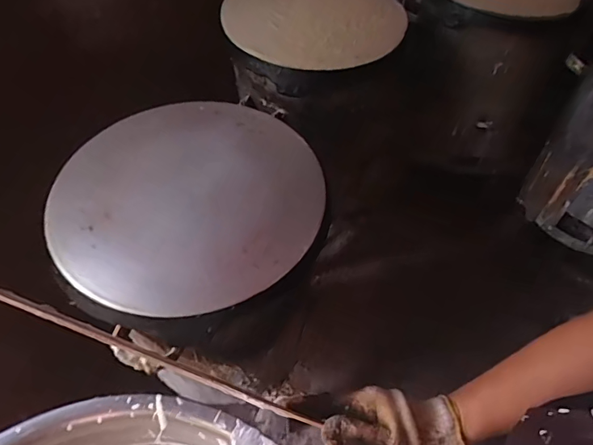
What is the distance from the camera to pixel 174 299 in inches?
22.28

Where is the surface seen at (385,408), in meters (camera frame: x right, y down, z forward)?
(0.077, 0.159, 0.378)

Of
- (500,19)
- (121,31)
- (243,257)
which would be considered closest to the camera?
(243,257)

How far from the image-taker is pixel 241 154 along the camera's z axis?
687 millimetres

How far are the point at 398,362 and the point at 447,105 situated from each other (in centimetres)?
91.9

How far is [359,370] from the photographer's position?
61.34 inches

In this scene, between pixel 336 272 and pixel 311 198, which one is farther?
pixel 336 272

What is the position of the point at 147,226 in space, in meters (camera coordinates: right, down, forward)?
(-0.203, 0.006, 0.628)

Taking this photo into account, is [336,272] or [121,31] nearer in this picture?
[121,31]

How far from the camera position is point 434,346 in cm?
158.1

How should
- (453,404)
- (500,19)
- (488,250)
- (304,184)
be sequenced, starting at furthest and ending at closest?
(488,250) → (500,19) → (304,184) → (453,404)

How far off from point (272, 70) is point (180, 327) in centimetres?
53.0

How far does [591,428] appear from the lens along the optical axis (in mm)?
264

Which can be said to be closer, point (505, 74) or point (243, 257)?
point (243, 257)

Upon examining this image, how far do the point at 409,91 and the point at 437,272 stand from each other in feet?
2.309

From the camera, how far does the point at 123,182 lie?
664 mm

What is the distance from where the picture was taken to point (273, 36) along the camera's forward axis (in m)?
0.921

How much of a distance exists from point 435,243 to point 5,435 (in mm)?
1268

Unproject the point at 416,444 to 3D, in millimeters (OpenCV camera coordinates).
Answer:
(99, 183, 363)

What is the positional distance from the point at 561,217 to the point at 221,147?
0.976 m

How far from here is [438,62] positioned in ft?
3.502

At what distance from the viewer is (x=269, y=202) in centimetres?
63.7

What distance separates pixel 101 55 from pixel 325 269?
36.57 inches
